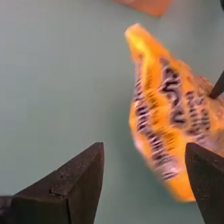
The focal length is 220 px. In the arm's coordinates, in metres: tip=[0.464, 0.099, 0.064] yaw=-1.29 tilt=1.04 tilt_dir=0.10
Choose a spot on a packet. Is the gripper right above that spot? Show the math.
Packet: at (173, 118)
Where the gripper would land: (116, 189)
Offset right in the image ~ 0.025 m
Offset up in the image ~ 0.033 m
Image right, in the arm's axes = (cos(yaw), sin(yaw)) = (cos(-1.29), sin(-1.29)) = (0.277, -0.961)
Image up, in the arm's axes = (-sin(yaw), cos(yaw)) = (0.961, 0.277)
Move = offset right * image right + offset up * image up = 0.025 * (0.277, -0.961) + 0.033 * (0.961, 0.277) = (0.039, -0.015) m
New position = tip + move = (0.464, 0.099) + (0.039, -0.015) = (0.503, 0.084) m
Distance to move = sqrt(0.039**2 + (-0.015)**2) = 0.042 m
Lined up (within 0.02 m)? 0.042 >= 0.02, so no
